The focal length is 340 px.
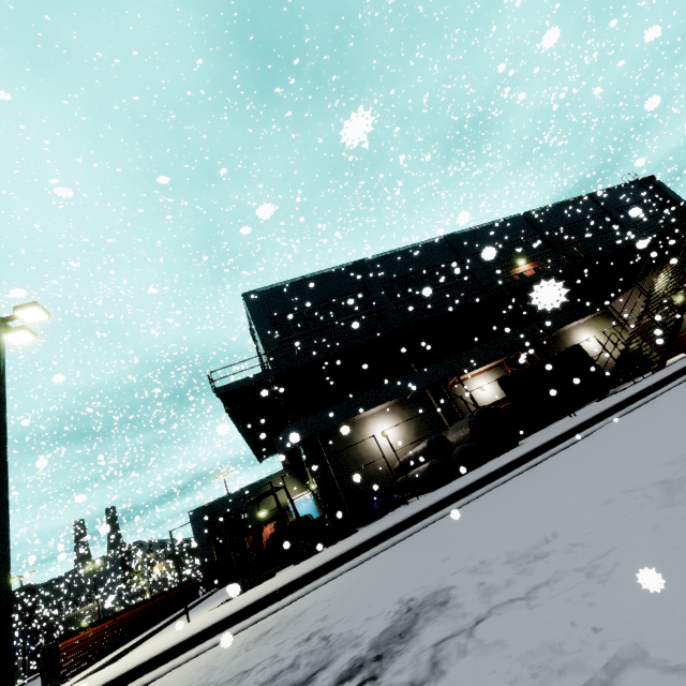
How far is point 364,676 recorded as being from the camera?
6.82ft

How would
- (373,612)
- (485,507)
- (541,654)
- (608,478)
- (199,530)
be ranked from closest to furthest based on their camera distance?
(541,654), (373,612), (608,478), (485,507), (199,530)

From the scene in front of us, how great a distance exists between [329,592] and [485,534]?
259 cm

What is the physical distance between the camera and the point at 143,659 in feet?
17.8

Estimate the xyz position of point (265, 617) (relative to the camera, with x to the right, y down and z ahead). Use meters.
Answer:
(-1.25, 4.41, 5.50)

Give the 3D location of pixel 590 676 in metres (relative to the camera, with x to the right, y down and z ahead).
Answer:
(0.91, 1.24, 1.27)

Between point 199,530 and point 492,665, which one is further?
point 199,530

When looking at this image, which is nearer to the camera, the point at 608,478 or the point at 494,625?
the point at 494,625

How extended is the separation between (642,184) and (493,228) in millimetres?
17419

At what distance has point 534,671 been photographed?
144 cm

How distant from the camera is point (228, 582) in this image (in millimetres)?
20703

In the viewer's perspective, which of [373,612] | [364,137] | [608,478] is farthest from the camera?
[608,478]

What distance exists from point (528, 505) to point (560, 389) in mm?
9172

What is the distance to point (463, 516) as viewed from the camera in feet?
18.4

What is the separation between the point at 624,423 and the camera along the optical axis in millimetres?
6676

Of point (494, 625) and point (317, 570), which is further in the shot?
point (317, 570)

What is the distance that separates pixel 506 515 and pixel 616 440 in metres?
2.70

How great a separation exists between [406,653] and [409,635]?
263 millimetres

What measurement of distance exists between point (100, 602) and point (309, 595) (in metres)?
67.2

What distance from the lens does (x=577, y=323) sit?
76.3ft

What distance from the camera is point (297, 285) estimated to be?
76.6ft

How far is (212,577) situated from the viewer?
21.4m

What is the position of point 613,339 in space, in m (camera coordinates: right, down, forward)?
(18.76, -0.26, 23.78)
